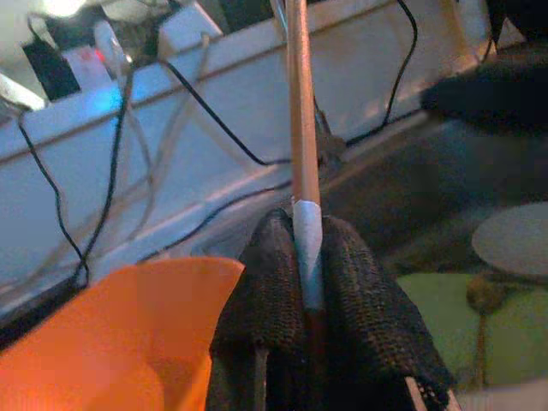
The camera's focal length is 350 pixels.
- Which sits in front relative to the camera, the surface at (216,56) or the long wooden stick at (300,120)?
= long wooden stick at (300,120)
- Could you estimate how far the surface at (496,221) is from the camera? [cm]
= 50.5
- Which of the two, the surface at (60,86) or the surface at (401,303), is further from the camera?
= surface at (60,86)
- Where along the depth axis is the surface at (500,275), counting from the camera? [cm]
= 42.0
